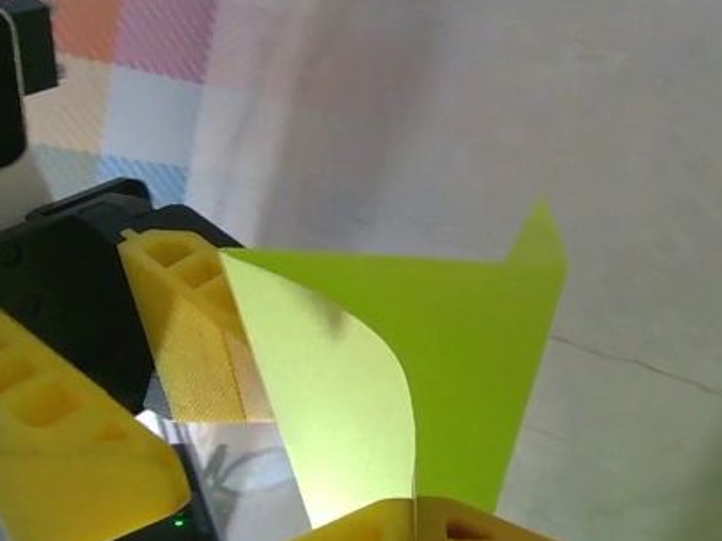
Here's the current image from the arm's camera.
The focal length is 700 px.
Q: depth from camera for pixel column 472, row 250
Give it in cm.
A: 24.0
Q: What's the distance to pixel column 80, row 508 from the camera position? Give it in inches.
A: 5.4
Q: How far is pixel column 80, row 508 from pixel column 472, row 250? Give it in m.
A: 0.148
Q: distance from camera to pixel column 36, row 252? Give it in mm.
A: 186
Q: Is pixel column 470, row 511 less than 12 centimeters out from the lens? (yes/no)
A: yes
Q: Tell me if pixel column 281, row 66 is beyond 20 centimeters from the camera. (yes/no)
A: yes
